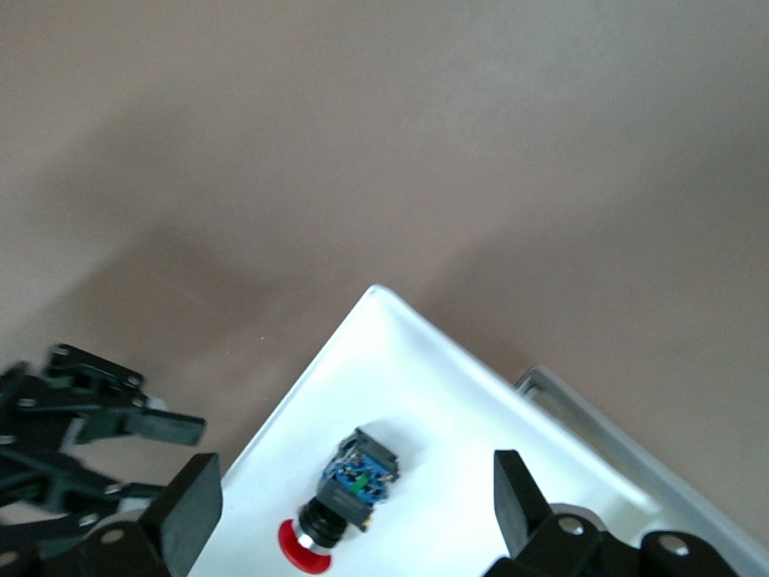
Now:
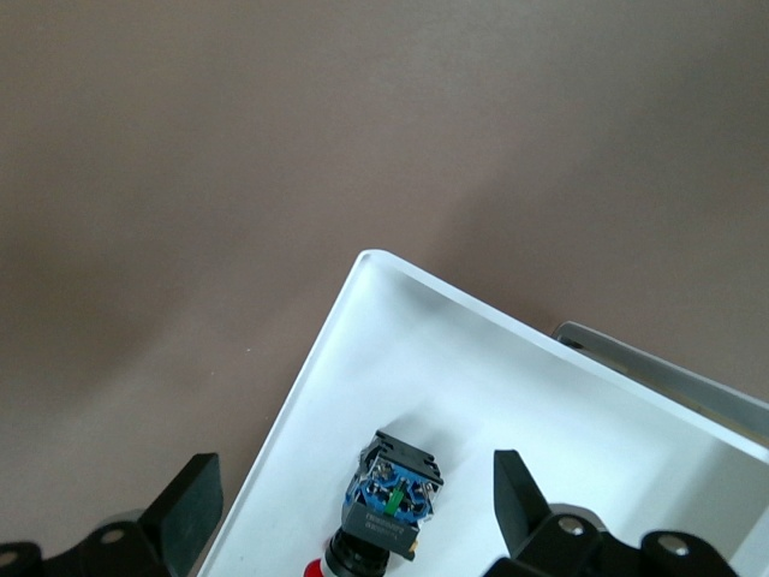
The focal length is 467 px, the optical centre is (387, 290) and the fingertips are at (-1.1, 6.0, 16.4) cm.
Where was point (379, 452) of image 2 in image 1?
[355, 444]
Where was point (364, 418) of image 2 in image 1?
[347, 416]
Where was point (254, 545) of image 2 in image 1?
[242, 498]
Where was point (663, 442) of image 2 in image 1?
[578, 481]
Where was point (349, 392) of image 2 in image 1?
[338, 394]
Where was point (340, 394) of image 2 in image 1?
[331, 395]
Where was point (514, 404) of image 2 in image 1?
[468, 427]
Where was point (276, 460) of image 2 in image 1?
[272, 436]
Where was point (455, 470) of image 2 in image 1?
[412, 470]
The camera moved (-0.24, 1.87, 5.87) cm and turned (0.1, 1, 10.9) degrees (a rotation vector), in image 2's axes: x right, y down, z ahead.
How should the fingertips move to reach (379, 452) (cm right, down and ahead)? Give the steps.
Match in image 1: (355, 444)
Lens distortion: small
Without the rotation = (355, 444) rotated by (-0.1, -1, -10.9) degrees = (377, 449)
Disparity in y = 449 - 452 = -3 px, too small to triangulate
Depth ≈ 21.2 cm
Right of the camera = (x - centre x) * depth / focal length = (379 - 387) * 21.2 / 467 = -0.4 cm
Down from the camera = (y - centre y) * depth / focal length = (452 - 290) * 21.2 / 467 = 7.4 cm
Offset = (right, down, depth) - fingertips = (-0.4, 7.4, 21.2) - (-1.1, 6.0, 16.4) = (0.7, 1.4, 4.8) cm
Would the fingertips close on that exact spot? no
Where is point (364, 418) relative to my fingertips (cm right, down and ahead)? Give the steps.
Match in image 1: (347, 416)
Lens distortion: small
Without the rotation = (347, 416) rotated by (-0.1, -1, -10.9) degrees = (363, 423)
Disparity in y = 423 - 418 = 5 px, too small to triangulate
Depth ≈ 23.2 cm
Right of the camera = (x - centre x) * depth / focal length = (364 - 387) * 23.2 / 467 = -1.1 cm
Down from the camera = (y - centre y) * depth / focal length = (418 - 290) * 23.2 / 467 = 6.4 cm
Offset = (right, down, depth) - fingertips = (-1.1, 6.4, 23.2) - (-1.1, 6.0, 16.4) = (0.0, 0.4, 6.8) cm
Would the fingertips close on that exact spot? no
